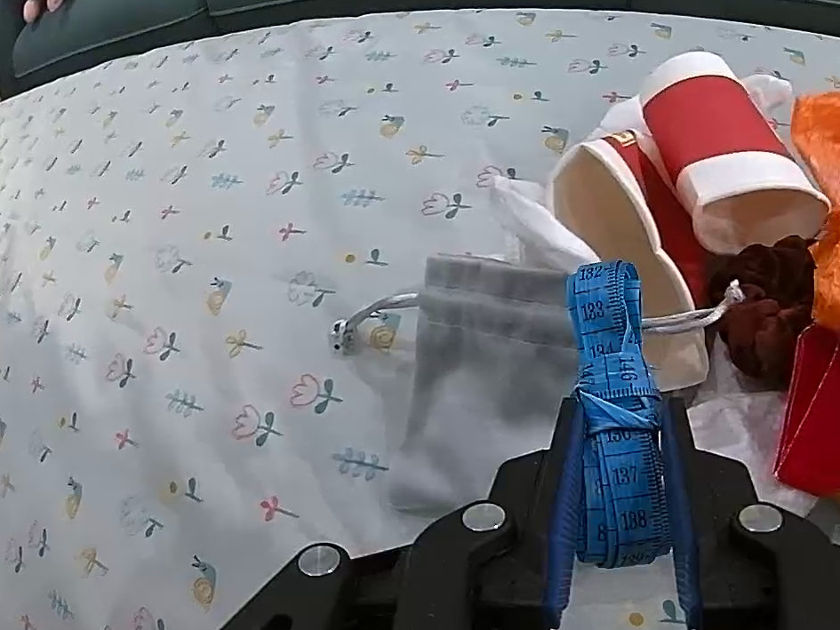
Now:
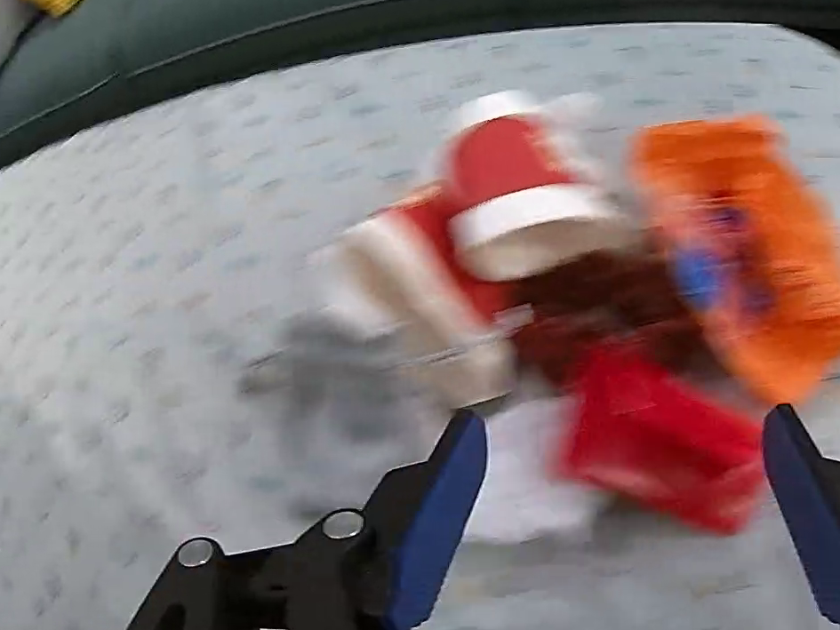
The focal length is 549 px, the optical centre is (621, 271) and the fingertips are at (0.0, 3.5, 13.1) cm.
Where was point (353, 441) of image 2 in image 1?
[503, 420]
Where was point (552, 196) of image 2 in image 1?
[775, 165]
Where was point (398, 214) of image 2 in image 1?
[615, 152]
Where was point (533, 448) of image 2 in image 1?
[747, 444]
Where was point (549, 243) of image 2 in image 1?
[752, 219]
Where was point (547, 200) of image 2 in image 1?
[770, 167]
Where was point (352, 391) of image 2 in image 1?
[511, 358]
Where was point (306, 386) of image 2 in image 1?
[433, 348]
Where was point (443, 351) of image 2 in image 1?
[679, 314]
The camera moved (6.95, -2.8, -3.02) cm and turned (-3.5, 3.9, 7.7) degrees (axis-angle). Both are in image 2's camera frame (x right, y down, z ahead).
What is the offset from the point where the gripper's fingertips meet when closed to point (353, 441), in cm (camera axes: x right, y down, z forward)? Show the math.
Same point in image 1: (503, 420)
Lens distortion: too large to triangulate
Estimated depth ≈ 20.2 cm
Right of the camera ≈ -11.2 cm
Down from the camera ≈ 7.1 cm
Offset = (right, down, depth) − fingertips = (-11.2, 7.1, 20.2) − (0.0, 3.5, 13.1) = (-11.2, 3.6, 7.1) cm
Between the fingers? no
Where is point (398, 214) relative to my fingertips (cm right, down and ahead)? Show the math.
Same point in image 1: (615, 152)
Lens distortion: too large to triangulate
Estimated depth ≈ 21.0 cm
Right of the camera ≈ -9.1 cm
Down from the camera ≈ -2.3 cm
Offset = (right, down, depth) − fingertips = (-9.1, -2.3, 21.0) − (0.0, 3.5, 13.1) = (-9.1, -5.8, 7.9) cm
Between the fingers? no
